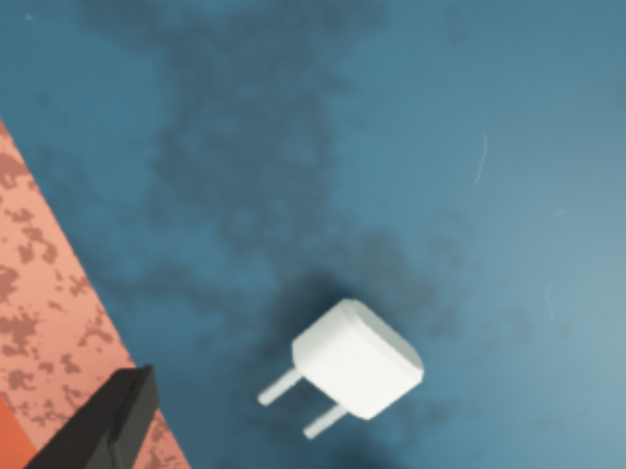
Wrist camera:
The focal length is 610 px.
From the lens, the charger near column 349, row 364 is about 0.168 meters away.
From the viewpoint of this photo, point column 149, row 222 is 0.168 meters away.
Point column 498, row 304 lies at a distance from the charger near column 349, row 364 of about 0.048 meters.
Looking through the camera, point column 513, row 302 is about 0.175 meters away.
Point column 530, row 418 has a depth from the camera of 0.194 meters.
